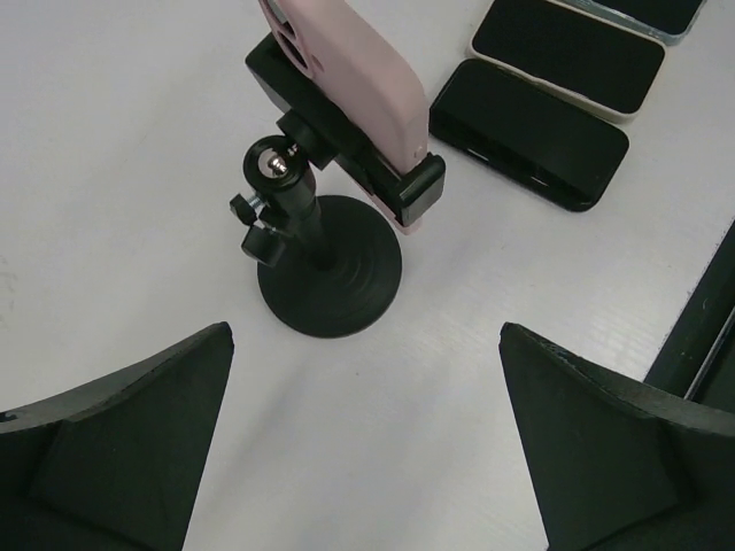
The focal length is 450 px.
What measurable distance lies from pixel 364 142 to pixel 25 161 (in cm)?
37.9

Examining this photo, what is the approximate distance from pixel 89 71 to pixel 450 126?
0.332 metres

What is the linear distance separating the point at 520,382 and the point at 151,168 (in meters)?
0.365

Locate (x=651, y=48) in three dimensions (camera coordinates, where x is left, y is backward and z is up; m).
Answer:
(-0.229, -0.362, 0.190)

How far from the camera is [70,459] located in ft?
0.231

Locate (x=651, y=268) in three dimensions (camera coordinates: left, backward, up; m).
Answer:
(-0.212, -0.337, 0.011)

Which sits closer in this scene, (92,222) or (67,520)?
(67,520)

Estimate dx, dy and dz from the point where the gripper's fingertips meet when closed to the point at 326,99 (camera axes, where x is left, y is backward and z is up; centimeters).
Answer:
(1.5, -2.4, 8.8)

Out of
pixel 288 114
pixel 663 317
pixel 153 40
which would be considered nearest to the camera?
pixel 288 114

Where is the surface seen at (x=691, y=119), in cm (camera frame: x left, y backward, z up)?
(-25.8, -35.7, 13.1)

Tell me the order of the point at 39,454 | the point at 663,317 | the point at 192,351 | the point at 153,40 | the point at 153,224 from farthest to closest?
the point at 153,40 > the point at 153,224 > the point at 663,317 > the point at 192,351 > the point at 39,454

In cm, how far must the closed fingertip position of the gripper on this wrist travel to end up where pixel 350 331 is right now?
18.9

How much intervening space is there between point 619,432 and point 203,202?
0.358 meters

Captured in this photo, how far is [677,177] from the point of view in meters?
0.349

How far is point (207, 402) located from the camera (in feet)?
0.418

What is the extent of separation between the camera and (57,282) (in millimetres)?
367

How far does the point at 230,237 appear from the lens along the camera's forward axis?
0.365 m

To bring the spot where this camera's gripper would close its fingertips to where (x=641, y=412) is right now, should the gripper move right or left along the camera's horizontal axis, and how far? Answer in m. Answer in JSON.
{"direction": "right", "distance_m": 0.048}

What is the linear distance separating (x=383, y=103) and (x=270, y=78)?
0.074 meters

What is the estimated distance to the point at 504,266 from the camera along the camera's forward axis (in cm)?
34.5

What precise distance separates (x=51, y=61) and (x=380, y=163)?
0.416 m

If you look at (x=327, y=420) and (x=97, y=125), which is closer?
(x=327, y=420)

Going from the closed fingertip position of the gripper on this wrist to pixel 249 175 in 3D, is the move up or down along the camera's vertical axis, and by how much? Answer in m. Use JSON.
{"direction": "up", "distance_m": 0.063}

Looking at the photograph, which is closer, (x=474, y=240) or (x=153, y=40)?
(x=474, y=240)

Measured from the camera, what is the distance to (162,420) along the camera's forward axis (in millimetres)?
101

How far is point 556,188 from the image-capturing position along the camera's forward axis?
34.6 cm

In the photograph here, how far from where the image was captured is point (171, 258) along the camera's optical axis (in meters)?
0.365
